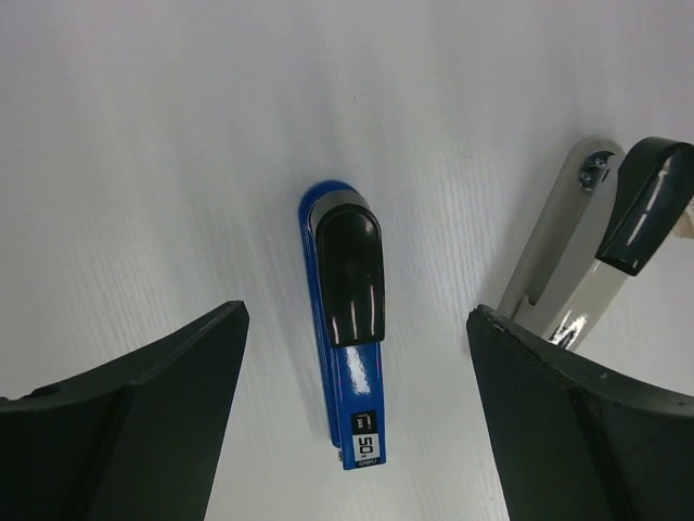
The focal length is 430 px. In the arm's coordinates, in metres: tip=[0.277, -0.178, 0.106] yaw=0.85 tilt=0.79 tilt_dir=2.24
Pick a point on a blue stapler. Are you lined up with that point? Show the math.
Blue stapler: pixel (341, 230)
Spot straight below the gripper: (344, 300)
Gap right in the picture ≈ -0.002 m
Gap up in the picture ≈ 0.029 m
Picture right, in the arm's axes = (cos(yaw), sin(yaw)) = (cos(0.85), sin(0.85)) = (0.660, 0.751)
Picture up, in the arm's axes = (-sin(yaw), cos(yaw)) = (-0.751, 0.660)
Move = gap right × picture right + gap up × picture up = -0.002 × (0.660, 0.751) + 0.029 × (-0.751, 0.660) = (-0.023, 0.018) m
New position = tip + move = (0.277, -0.178) + (-0.023, 0.018) = (0.254, -0.160) m
Length of the move = √((-0.023)² + 0.018²) = 0.029 m
Lined up (within 0.02 m)? 0.029 ≥ 0.02, so no
